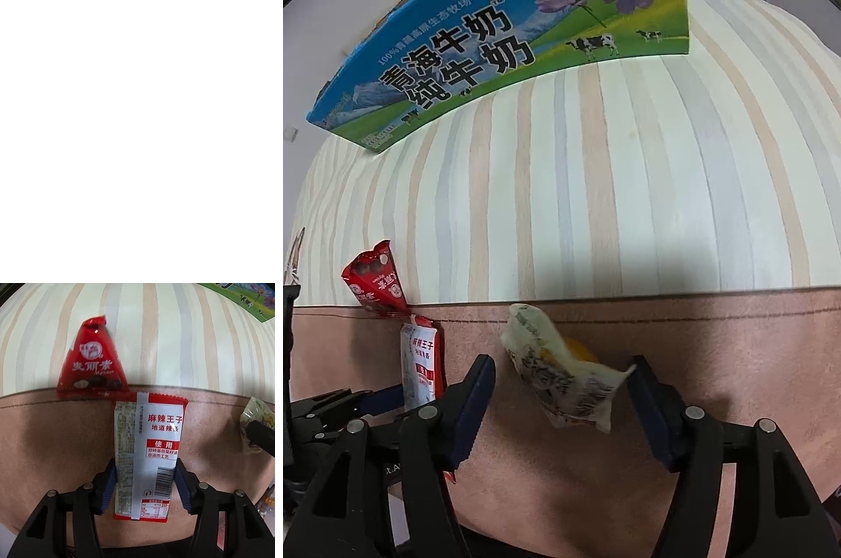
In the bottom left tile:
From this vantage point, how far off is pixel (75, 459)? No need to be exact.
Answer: Depth: 11 centimeters.
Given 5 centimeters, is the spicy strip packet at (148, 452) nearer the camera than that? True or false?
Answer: False
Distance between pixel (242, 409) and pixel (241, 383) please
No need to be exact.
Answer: I'd say 3 centimeters.
